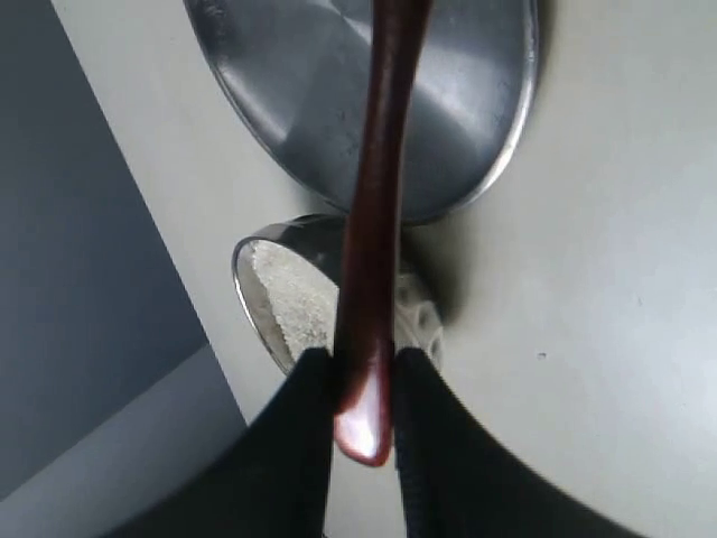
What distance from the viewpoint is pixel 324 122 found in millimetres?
291

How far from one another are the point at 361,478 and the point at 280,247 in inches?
15.13

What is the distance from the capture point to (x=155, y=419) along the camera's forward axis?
1.093m

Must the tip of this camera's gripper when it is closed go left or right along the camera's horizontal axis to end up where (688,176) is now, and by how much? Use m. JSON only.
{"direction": "right", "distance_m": 0.106}

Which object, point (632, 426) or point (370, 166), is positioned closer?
point (370, 166)

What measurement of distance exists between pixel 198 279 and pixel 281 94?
355mm

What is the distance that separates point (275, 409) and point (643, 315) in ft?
0.602

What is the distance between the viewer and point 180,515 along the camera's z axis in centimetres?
6.3

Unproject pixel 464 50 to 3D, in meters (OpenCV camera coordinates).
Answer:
(0.041, -0.074, 0.214)

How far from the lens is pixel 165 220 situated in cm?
57.8

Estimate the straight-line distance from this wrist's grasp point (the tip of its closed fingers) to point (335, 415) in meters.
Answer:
0.008

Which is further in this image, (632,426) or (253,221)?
(253,221)

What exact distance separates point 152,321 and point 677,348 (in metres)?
0.940

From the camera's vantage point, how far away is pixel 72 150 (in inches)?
31.35

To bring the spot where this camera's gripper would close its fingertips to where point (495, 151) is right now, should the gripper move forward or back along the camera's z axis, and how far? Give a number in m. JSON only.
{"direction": "forward", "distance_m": 0.100}

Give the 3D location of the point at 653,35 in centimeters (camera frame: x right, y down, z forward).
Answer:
(8.9, -6.3, 16.7)

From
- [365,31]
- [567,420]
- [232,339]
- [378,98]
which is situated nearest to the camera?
[378,98]

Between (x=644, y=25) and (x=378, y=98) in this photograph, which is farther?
(x=644, y=25)

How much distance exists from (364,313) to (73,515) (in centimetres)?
115.9

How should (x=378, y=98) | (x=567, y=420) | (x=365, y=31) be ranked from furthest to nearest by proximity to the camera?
(x=567, y=420)
(x=365, y=31)
(x=378, y=98)

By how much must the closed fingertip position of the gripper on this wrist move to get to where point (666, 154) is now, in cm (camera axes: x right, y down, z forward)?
(10.0, -6.1, 6.3)

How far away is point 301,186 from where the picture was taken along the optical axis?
350mm

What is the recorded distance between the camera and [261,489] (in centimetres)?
6.8

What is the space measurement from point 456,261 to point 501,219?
0.144 ft

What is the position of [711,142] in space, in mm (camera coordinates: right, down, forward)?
(109, -31, 171)

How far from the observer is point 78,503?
1.026 metres

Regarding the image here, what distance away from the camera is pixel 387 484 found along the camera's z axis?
530 mm
